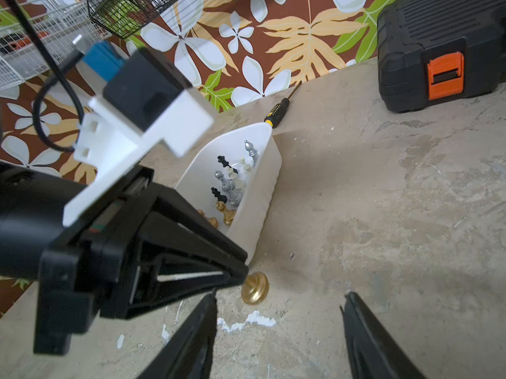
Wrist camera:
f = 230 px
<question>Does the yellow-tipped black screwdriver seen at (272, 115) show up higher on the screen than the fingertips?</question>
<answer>Yes</answer>
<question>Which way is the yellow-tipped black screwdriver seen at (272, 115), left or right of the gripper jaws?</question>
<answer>Left</answer>
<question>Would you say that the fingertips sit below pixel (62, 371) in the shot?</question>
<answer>No</answer>
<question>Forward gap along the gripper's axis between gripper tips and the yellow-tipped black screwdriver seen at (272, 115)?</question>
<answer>42.1 cm</answer>
